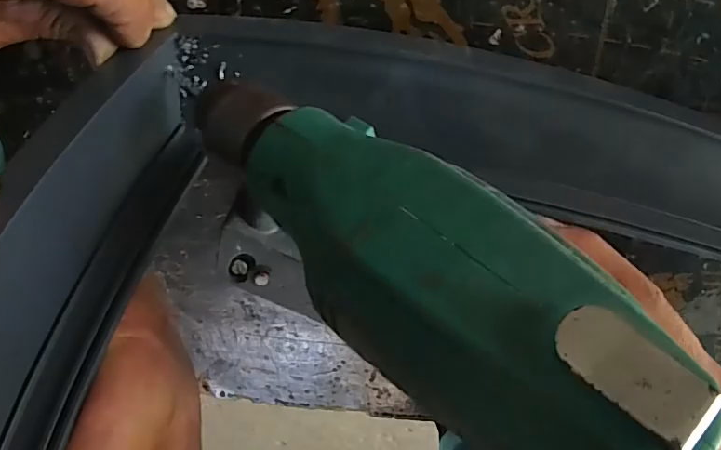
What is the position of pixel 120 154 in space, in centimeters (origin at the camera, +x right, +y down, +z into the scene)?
(-8.9, -2.9, 20.0)

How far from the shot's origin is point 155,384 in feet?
0.537

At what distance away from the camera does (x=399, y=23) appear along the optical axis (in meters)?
0.220

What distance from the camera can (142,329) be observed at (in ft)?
0.582

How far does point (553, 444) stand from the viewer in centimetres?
11.3

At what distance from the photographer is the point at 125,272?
18.2 cm

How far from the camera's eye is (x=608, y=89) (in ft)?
0.684

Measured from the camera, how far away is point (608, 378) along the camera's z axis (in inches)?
4.04

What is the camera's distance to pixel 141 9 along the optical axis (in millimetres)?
179

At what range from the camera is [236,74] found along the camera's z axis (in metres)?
0.226
